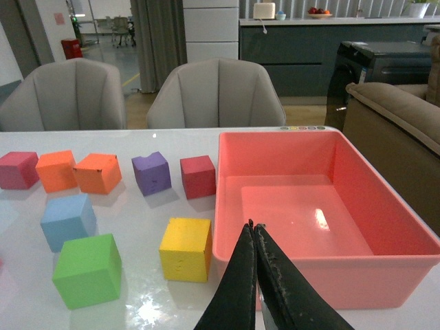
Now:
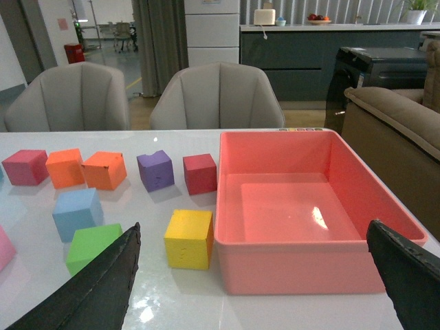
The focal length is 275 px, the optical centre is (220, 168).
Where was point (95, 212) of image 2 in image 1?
[86, 219]
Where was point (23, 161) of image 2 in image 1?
[12, 164]
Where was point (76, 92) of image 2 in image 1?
[71, 89]
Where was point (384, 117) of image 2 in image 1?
[387, 114]
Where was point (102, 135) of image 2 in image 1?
[97, 134]
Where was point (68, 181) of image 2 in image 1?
[60, 184]
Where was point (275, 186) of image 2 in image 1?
[276, 189]
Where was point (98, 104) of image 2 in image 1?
[93, 102]
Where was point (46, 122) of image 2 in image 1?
[40, 121]
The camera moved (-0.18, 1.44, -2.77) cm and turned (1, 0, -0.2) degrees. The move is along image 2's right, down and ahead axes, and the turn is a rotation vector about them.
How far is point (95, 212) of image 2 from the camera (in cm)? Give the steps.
Match in image 1: (86, 219)
Lens distortion: small
Without the rotation = (86, 219) rotated by (-1, 0, 0.2) degrees = (85, 224)
Parallax in y = 224 - 212 = 12 px
Pixels from centre = 224 - 168 = 56 px
Depth = (focal length · move down - pixels from centre · move ahead) / parallax = (275 · 1.44 - 56 · (-2.77)) / 12 = (396 - (-155.12)) / 12 = 551.12 / 12 = 45.9 cm
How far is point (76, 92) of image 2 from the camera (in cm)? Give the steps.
Match in image 1: (71, 89)
Lens distortion: small
Without the rotation = (71, 89) rotated by (-1, 0, 0.2) degrees = (72, 94)
Parallax in x = 72 - 76 = -4 px, too small to triangulate
Depth ≈ 106.2 cm
